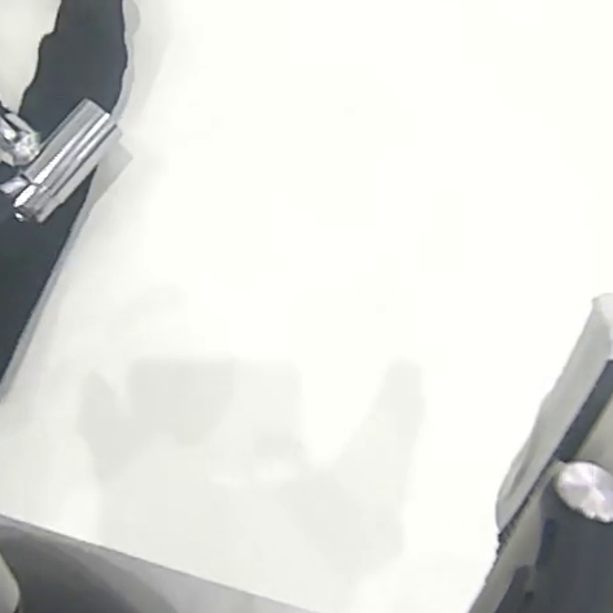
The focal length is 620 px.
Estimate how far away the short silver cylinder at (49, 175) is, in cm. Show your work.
True size ≈ 4.7 cm
Edges: (15, 211), (109, 112)
Apparent size = √((109 − 15)² + (211 − 112)²) = 137 px
Depth = focal length × true size / apparent size = 620 × 4.7 / 137 = 21.3 cm
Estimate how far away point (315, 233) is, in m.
0.24
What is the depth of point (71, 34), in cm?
22.3
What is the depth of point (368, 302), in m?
0.24
